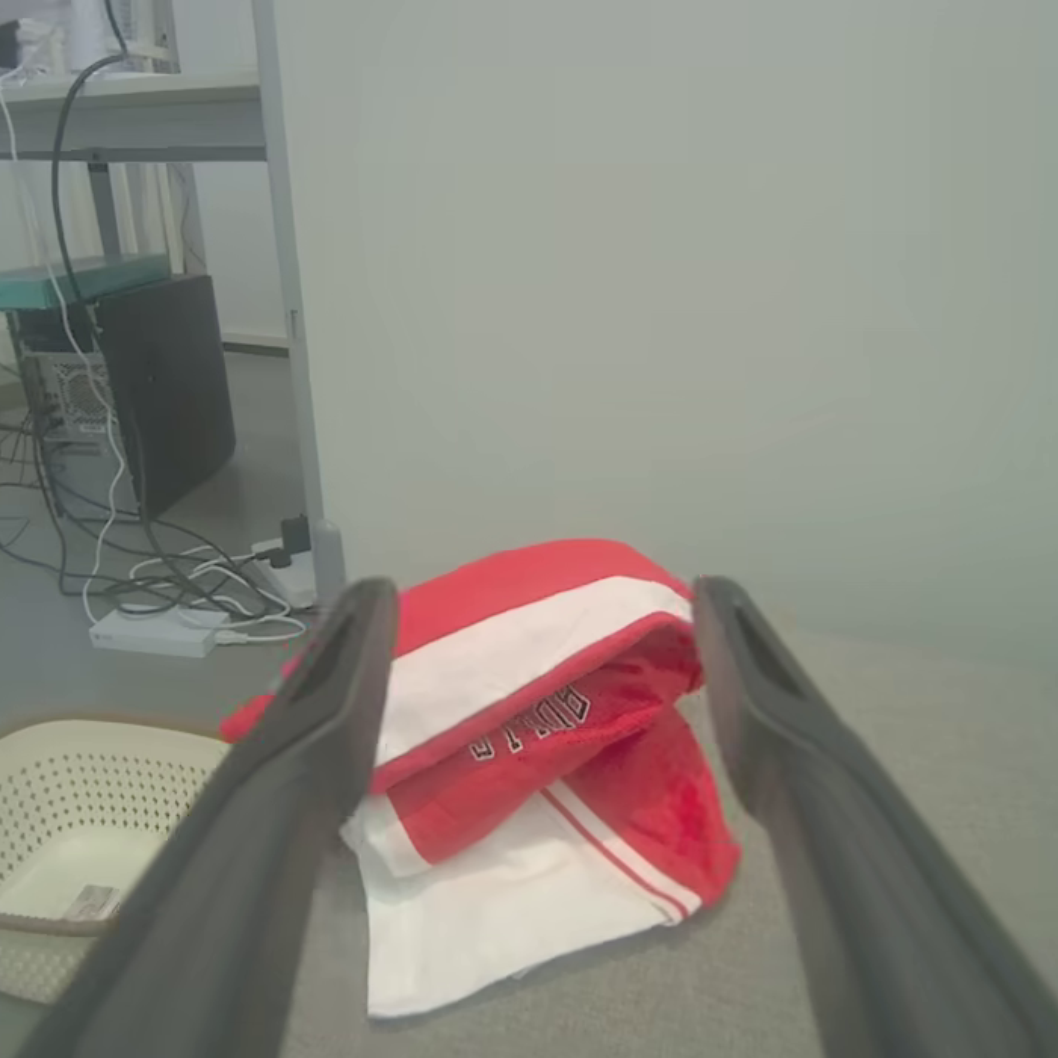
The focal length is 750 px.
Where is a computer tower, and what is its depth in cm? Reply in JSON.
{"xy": [148, 372], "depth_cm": 148.0}
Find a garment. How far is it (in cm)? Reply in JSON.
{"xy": [537, 833], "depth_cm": 31.5}
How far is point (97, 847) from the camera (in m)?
0.846
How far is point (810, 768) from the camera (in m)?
0.074
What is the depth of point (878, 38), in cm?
58.8
